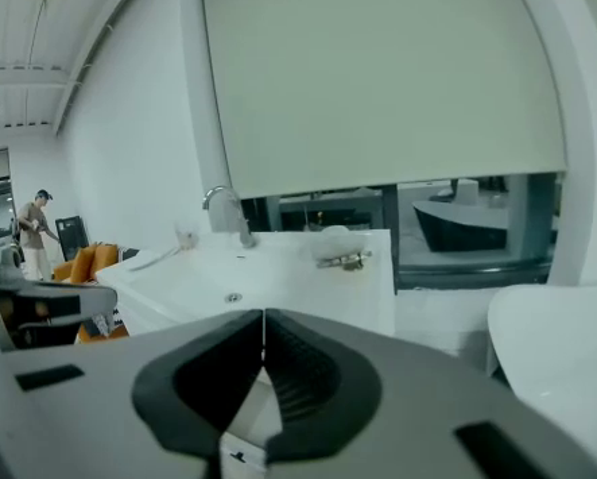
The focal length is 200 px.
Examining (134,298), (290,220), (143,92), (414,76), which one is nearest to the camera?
(134,298)

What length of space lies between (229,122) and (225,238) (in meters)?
0.597

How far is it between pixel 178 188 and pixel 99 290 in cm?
95.6

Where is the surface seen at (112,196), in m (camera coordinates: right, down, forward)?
(-1.629, -0.323, 1.317)

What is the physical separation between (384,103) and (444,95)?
0.747 feet

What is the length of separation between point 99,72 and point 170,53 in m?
1.306

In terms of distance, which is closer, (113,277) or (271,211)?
(113,277)

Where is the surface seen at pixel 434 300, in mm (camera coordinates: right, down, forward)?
(624, 291, 873)

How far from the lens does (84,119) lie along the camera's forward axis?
1239 mm

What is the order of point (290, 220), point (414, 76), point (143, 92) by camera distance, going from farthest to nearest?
1. point (290, 220)
2. point (143, 92)
3. point (414, 76)

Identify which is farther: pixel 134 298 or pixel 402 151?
pixel 402 151

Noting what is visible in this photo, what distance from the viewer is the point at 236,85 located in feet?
2.612

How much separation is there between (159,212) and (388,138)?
128.9cm

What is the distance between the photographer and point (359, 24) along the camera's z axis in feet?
1.757

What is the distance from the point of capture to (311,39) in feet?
2.012

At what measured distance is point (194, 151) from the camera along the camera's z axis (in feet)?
2.674

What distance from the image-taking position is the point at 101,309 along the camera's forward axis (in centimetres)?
14.6

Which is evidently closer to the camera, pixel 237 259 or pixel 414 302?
pixel 237 259

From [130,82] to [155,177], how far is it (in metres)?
0.744

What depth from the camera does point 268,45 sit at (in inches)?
26.35

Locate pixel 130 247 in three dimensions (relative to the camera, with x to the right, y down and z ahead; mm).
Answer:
(-1453, 126, 1428)

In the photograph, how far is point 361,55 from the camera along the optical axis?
23.25 inches

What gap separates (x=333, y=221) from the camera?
4.760 feet
